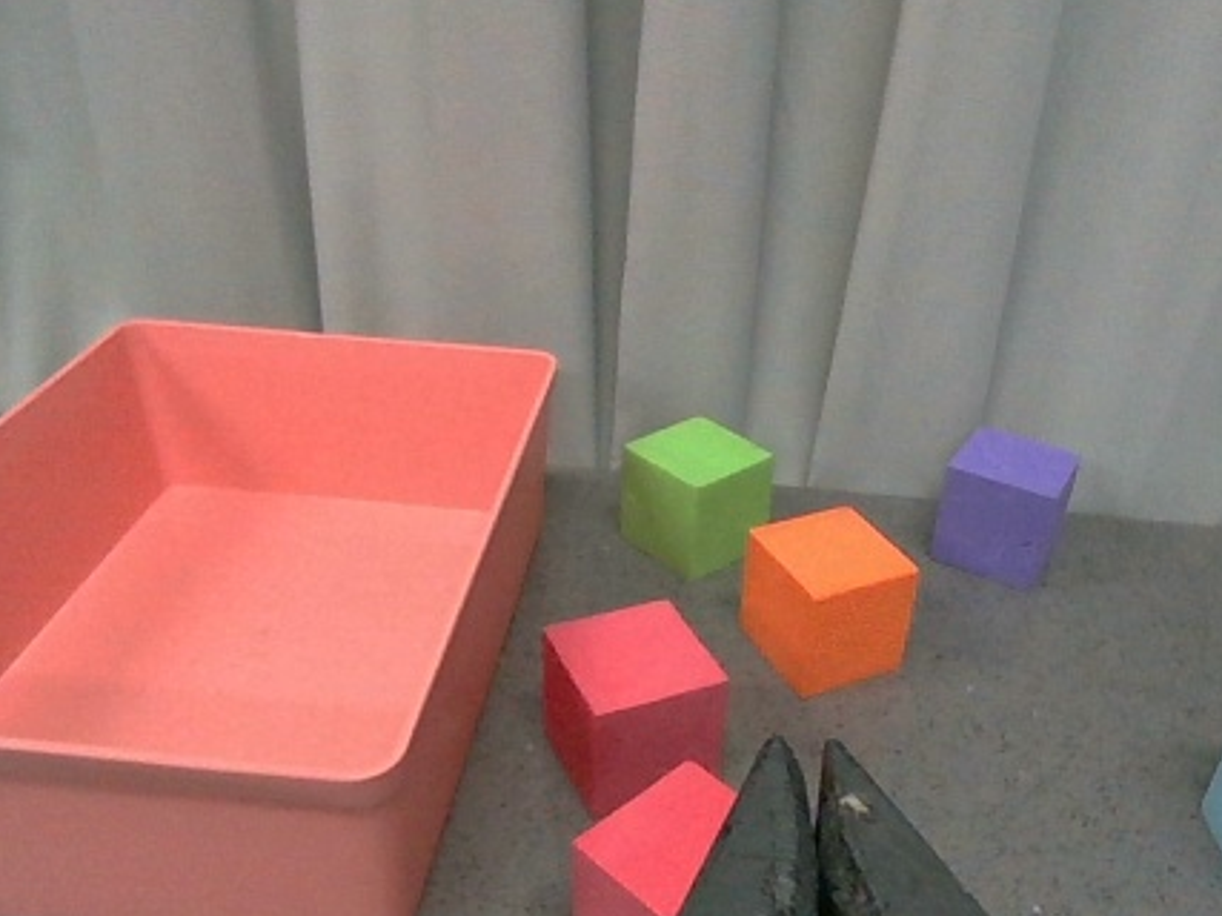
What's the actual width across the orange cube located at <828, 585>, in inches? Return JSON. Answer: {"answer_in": 3.6}
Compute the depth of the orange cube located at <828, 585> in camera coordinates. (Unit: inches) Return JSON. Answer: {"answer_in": 20.6}
